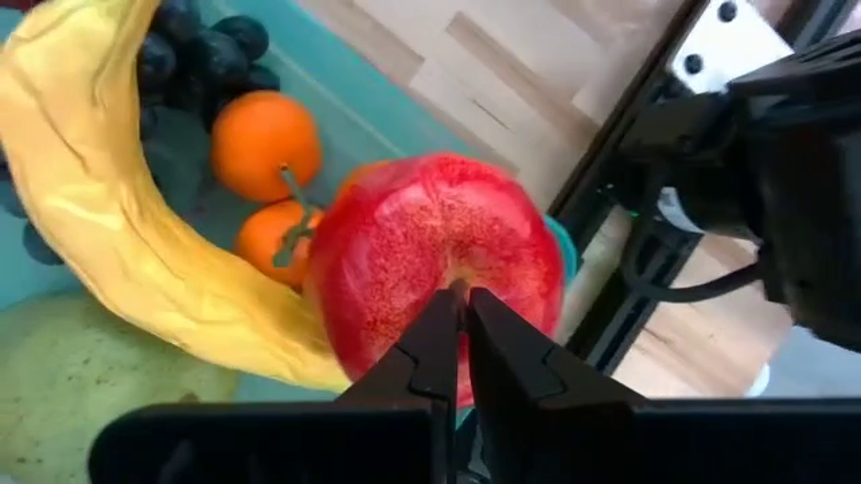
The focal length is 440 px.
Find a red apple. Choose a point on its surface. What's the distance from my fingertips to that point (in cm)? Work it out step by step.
Where the fingertips would meet: pixel (470, 313), depth ≈ 10.9 cm
Red apple: pixel (437, 269), depth ≈ 11.3 cm
Forward = object depth - fingertip depth = 11.3 - 10.9 = 0.4 cm
Right of the fingertips ≈ -0.8 cm
Down from the fingertips ≈ -1.1 cm
Distance = √(forward² + right² + down²) = √(0.4² + (-0.8)² + (-1.1)²) = 1.4 cm
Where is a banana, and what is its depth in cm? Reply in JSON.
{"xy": [121, 230], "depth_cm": 12.5}
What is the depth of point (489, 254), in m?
0.116
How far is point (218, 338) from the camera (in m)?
0.140
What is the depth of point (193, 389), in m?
0.153
